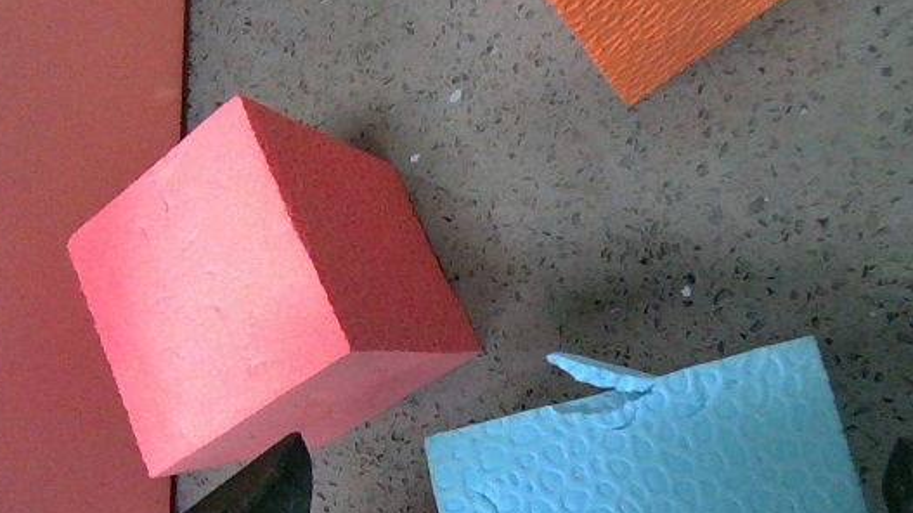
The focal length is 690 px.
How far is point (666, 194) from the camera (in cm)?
16.4
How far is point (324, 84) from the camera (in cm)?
20.2
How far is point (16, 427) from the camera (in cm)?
17.4
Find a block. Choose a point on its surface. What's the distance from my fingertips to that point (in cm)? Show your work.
Where the fingertips would meet: at (597, 461), depth ≈ 10.2 cm
Block: at (269, 292), depth ≈ 13.3 cm
Ahead = object depth - fingertip depth = 13.3 - 10.2 = 3.1 cm
Right of the fingertips ≈ -6.0 cm
Down from the fingertips ≈ -2.7 cm
Total distance = sqrt(ahead^2 + right^2 + down^2) = sqrt(3.1^2 + (-6.0)^2 + (-2.7)^2) = 7.3 cm
